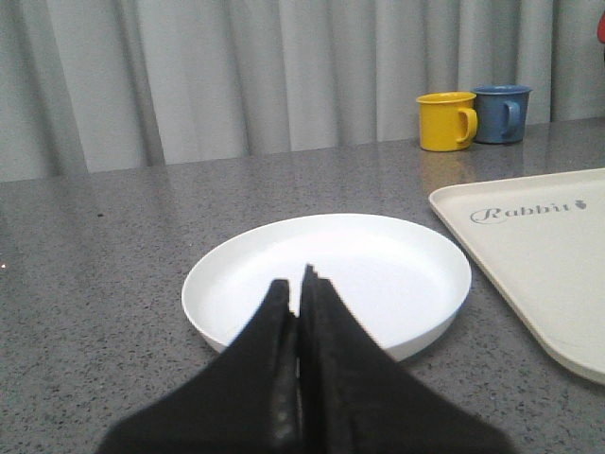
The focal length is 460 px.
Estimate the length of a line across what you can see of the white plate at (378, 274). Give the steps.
Real span ~ 18.0 cm
Edge pixels: (185, 278), (469, 290)
Span in pixels = sqrt((469 - 185)**2 + (290 - 278)**2) = 284 px
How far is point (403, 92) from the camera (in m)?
0.710
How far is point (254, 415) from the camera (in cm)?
6.1
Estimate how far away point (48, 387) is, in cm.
25.7
